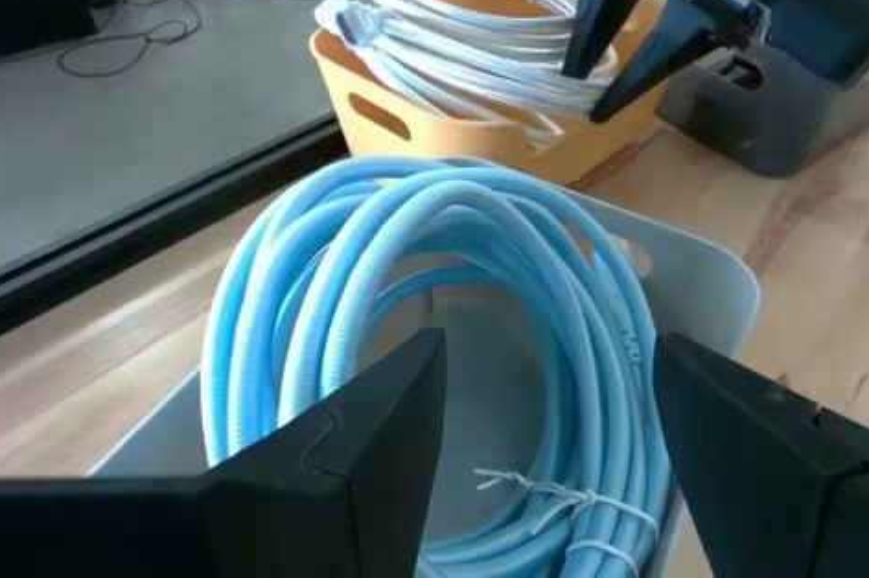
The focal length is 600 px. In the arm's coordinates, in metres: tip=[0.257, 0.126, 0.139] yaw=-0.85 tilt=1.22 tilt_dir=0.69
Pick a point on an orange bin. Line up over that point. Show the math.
Orange bin: at (363, 91)
Where the gripper would land: (502, 566)
Gap right in the image: about -0.072 m
Gap up in the image: about 0.197 m
Image right, in the arm's axes = (cos(yaw), sin(yaw)) = (cos(-0.85), sin(-0.85)) = (0.660, -0.751)
Image up, in the arm's axes = (-sin(yaw), cos(yaw)) = (0.751, 0.660)
Move = gap right * image right + gap up * image up = -0.072 * (0.660, -0.751) + 0.197 * (0.751, 0.660) = (0.100, 0.184) m
Goal = tip + move = (0.257, 0.126) + (0.100, 0.184) = (0.357, 0.310) m
Distance to move = sqrt(0.100^2 + 0.184^2) = 0.209 m
Lined up before moving (within 0.02 m)? 0.209 >= 0.02, so no
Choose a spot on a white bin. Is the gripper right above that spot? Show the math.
White bin: at (711, 275)
Where the gripper would land: (502, 566)
Gap right in the image: about 0.075 m
Gap up in the image: about 0.093 m
Image right, in the arm's axes = (cos(yaw), sin(yaw)) = (cos(-0.85), sin(-0.85)) = (0.660, -0.751)
Image up, in the arm's axes = (-sin(yaw), cos(yaw)) = (0.751, 0.660)
Move = gap right * image right + gap up * image up = 0.075 * (0.660, -0.751) + 0.093 * (0.751, 0.660) = (0.119, 0.005) m
Goal = tip + move = (0.257, 0.126) + (0.119, 0.005) = (0.376, 0.131) m
Distance to move = sqrt(0.119^2 + 0.005^2) = 0.119 m
Lined up (within 0.02 m)? 0.119 >= 0.02, so no
